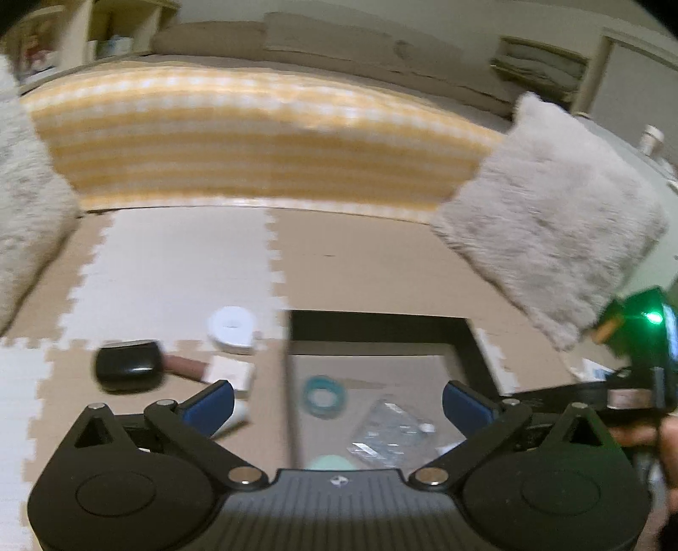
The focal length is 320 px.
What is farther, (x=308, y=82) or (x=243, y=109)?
(x=308, y=82)

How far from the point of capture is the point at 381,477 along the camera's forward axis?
0.06 metres

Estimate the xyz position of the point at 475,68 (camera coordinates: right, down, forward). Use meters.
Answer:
(0.881, -1.547, 1.442)

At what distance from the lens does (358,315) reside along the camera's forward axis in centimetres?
30.0

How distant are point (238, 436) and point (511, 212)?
19.93 inches

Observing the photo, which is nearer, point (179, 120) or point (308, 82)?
point (179, 120)

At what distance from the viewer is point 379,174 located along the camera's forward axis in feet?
1.68

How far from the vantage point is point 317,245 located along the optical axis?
47.6 centimetres

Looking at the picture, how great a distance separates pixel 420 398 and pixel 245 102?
44.3cm

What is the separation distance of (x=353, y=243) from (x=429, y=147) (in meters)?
0.21

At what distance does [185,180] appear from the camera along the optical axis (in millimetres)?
450

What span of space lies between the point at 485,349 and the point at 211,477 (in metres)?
0.42

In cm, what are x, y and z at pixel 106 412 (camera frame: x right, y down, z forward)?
(-7.4, 3.3, 7.7)

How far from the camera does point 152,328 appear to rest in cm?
30.8

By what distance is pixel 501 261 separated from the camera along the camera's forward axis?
47.8cm

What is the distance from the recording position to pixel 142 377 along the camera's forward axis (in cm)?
24.9

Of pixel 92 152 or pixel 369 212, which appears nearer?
pixel 92 152

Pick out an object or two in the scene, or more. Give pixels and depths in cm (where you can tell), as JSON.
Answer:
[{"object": "white square block", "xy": [231, 373]}, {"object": "box", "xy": [382, 322], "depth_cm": 31.2}, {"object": "white tube", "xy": [237, 418]}]
